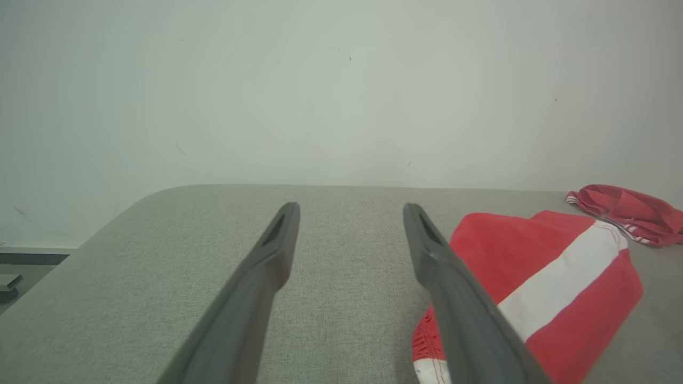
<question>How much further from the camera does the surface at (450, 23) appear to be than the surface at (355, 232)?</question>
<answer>~21.9 cm</answer>
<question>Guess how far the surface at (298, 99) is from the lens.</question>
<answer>~60.2 cm</answer>
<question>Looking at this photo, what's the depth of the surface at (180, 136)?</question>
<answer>~60.8 cm</answer>
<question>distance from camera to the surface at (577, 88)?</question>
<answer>~65.8 cm</answer>
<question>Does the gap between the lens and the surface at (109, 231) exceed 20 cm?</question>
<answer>Yep</answer>
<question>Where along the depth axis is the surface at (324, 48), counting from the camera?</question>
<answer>~56.6 cm</answer>
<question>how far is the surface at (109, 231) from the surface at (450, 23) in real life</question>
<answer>~74.7 cm</answer>
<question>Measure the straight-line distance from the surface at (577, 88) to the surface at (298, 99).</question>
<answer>~72.9 cm</answer>
